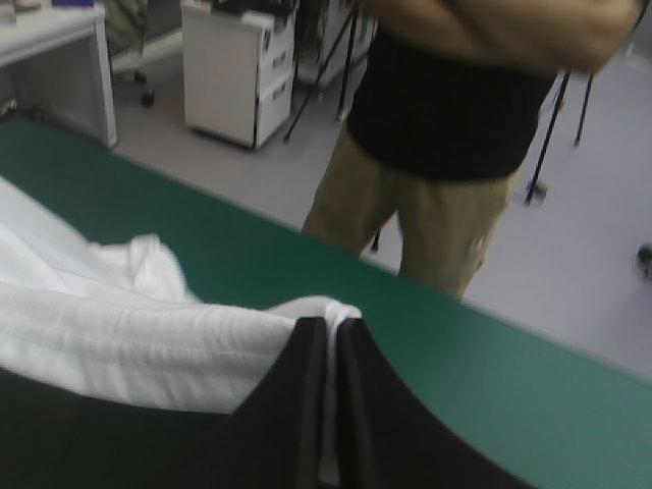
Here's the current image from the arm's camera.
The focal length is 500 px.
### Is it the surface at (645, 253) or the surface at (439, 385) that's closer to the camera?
The closer one is the surface at (439, 385).

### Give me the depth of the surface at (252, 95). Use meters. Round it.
I'd say 2.4 meters.

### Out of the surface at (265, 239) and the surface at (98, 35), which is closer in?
The surface at (265, 239) is closer.

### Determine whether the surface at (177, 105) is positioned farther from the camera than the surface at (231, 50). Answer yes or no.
Yes

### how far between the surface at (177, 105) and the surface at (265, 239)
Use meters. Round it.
approx 2.2 meters

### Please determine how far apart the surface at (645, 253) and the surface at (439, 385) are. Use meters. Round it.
roughly 1.9 meters

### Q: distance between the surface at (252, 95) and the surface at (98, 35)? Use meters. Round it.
I'd say 0.7 meters.

